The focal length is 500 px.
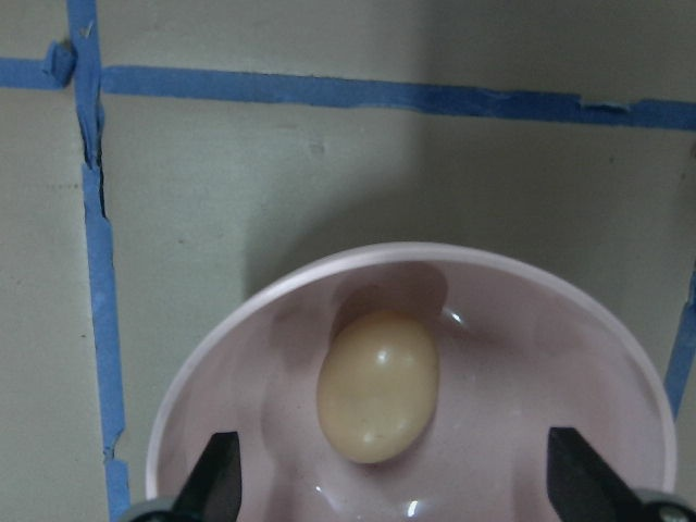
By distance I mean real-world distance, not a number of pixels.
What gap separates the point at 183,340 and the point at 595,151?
17.5 cm

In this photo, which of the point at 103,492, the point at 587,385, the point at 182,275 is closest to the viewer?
the point at 587,385

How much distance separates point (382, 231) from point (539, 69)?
0.080m

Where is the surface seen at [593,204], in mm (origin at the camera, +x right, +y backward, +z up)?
(91, -191, 21)

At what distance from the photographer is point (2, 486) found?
0.730ft

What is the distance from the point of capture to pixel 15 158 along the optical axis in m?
0.182

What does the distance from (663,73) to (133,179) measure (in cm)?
19.5

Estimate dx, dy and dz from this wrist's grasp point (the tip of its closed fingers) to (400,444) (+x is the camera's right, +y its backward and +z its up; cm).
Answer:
(0.5, -2.0, -0.8)

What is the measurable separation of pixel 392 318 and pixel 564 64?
108mm

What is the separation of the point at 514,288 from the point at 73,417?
188mm

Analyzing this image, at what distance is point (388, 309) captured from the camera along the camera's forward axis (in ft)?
0.612

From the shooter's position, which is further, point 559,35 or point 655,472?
point 559,35

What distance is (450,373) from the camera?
0.202 meters

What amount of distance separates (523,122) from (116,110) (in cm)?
14.6

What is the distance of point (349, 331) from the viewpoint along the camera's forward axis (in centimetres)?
18.2

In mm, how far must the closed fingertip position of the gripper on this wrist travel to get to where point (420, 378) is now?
26

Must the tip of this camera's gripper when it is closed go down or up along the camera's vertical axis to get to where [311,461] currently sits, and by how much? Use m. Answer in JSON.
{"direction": "down", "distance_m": 0.024}

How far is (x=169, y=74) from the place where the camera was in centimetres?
17.5

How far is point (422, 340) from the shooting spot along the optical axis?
0.178m

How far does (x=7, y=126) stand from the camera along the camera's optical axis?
0.179 meters

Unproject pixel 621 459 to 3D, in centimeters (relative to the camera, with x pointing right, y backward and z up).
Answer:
(8.6, -16.0, -6.4)

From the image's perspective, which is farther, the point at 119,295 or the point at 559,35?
the point at 119,295

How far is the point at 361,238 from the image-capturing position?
194 millimetres

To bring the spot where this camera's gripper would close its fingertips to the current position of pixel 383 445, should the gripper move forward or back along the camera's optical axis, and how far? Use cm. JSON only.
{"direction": "forward", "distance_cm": 1.9}

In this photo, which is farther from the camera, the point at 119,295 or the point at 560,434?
the point at 119,295

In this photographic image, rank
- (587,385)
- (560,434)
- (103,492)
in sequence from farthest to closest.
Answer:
1. (103,492)
2. (587,385)
3. (560,434)

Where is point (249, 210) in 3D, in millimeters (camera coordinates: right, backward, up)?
(-39, -189, 19)
